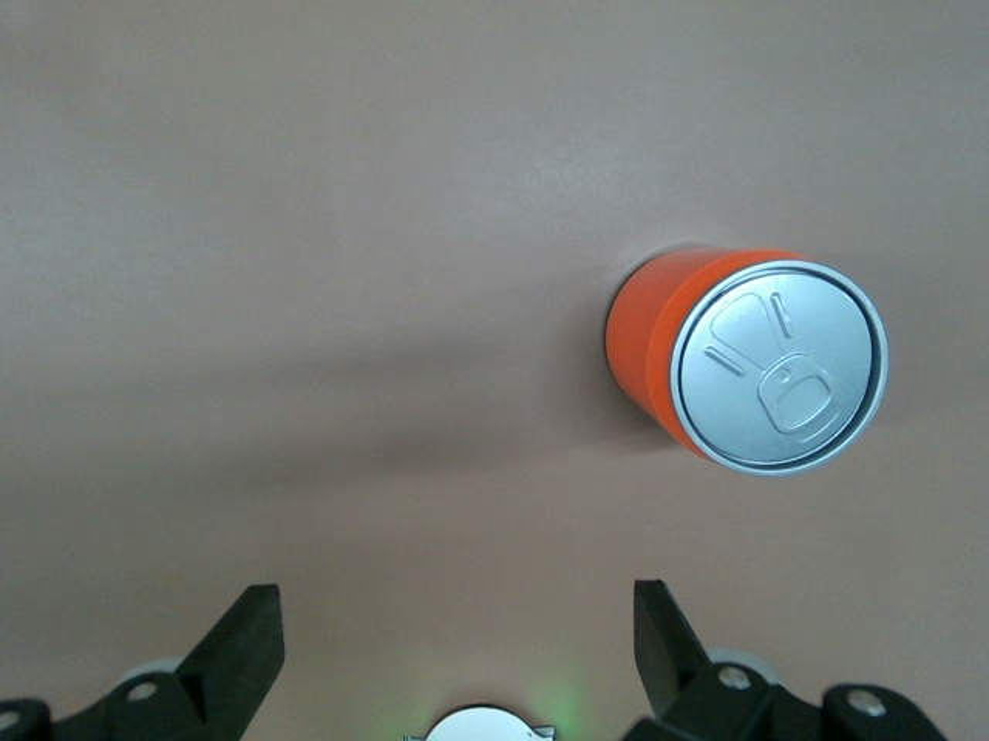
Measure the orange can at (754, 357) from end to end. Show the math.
Real size ≈ 24.5 cm
Opposite edges: (618, 292), (873, 414)
Size in the image = sqrt((873 - 618)^2 + (414 - 292)^2) = 283 px
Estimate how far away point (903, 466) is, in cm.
67.4
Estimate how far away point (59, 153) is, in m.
0.594
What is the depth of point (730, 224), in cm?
61.6
